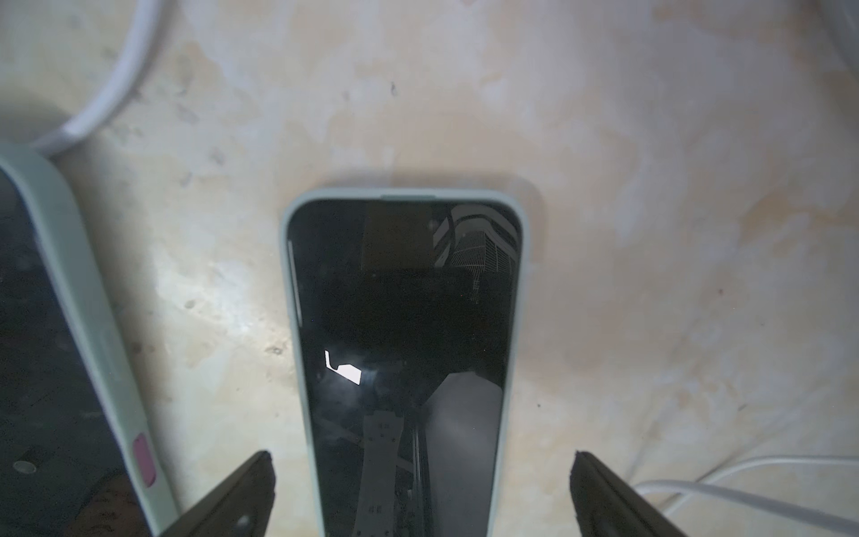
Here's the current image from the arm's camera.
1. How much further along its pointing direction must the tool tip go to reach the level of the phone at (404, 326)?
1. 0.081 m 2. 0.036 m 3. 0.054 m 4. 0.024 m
4
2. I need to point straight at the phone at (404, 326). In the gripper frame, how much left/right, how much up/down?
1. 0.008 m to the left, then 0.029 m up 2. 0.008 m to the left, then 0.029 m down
1
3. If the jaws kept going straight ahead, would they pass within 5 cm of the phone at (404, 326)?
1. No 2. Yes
2
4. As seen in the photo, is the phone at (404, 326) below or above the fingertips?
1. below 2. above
2
